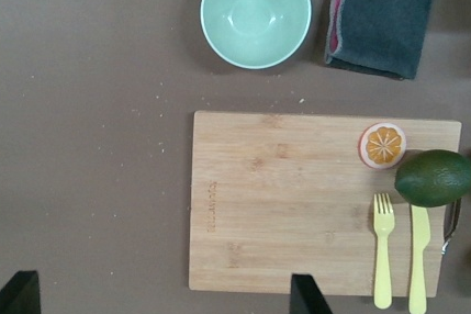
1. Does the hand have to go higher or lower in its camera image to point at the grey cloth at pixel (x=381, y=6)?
up
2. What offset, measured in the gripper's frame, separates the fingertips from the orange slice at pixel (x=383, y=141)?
right 24.1cm, then up 0.4cm, then forward 35.3cm
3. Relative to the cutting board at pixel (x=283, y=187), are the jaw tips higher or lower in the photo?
lower
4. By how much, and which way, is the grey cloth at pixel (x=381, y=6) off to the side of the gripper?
right 22.7cm
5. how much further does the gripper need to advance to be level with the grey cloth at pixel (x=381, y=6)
34.4cm
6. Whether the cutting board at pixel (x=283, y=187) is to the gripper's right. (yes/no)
yes
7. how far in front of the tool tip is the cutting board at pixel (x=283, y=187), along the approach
36.6cm
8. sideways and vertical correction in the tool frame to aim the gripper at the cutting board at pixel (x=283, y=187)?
right 12.3cm, then down 5.6cm
